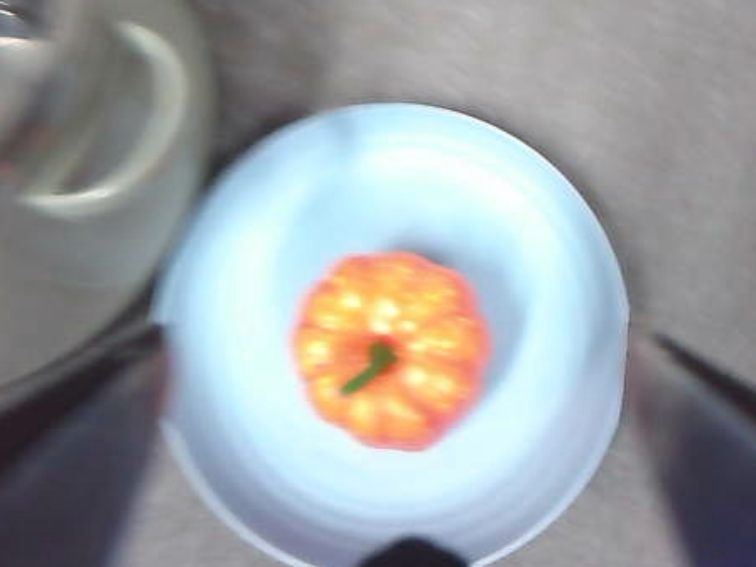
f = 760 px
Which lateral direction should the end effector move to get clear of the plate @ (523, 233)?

Left.

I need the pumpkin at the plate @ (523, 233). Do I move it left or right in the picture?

Right.

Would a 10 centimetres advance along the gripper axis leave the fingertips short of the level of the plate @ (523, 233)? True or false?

True.

